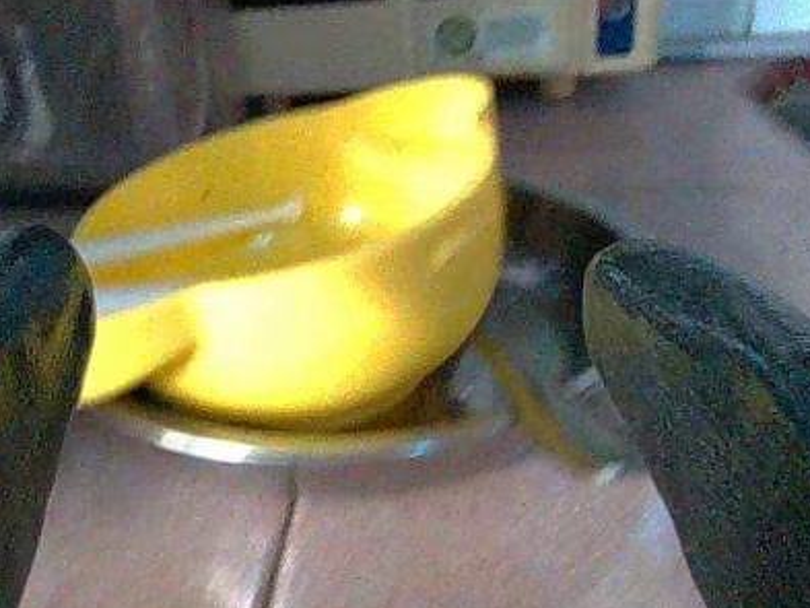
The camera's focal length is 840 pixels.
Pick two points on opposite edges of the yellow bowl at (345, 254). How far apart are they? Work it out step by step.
Actual size ≈ 9.8 cm
Edge pixels: (113, 263), (502, 248)
Size in the image = √((502 − 113)² + (263 − 248)²) = 389 px
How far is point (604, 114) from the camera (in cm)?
43.0
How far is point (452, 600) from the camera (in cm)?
16.7
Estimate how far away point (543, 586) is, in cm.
16.8
